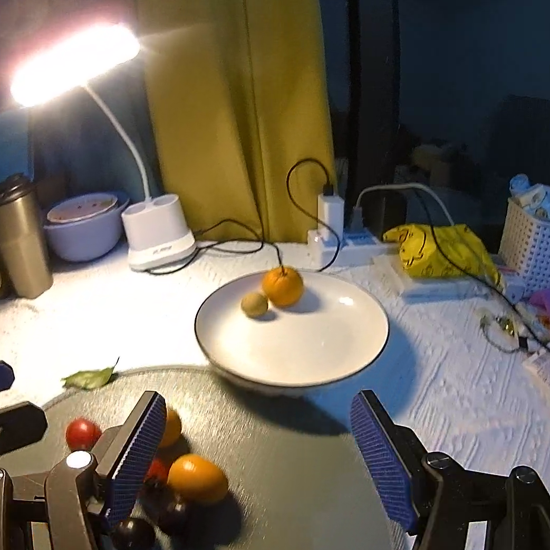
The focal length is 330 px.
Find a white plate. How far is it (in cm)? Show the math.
Location: (331, 343)
Edges: (196, 335), (387, 323)
Size in pixels = sqrt((387 - 196)**2 + (335 - 323)**2) = 191 px
Real size ~ 17.2 cm
Distance = focal length * real size / size in pixels = 330 * 17.2 / 191 = 29.7 cm
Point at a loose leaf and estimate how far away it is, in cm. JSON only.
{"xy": [89, 378], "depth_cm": 26.6}
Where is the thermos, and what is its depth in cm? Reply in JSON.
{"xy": [17, 237], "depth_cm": 32.5}
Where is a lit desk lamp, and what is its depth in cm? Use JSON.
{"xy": [157, 237], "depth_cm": 45.4}
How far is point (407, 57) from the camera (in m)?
0.341
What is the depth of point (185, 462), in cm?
17.6
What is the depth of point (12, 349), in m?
0.296
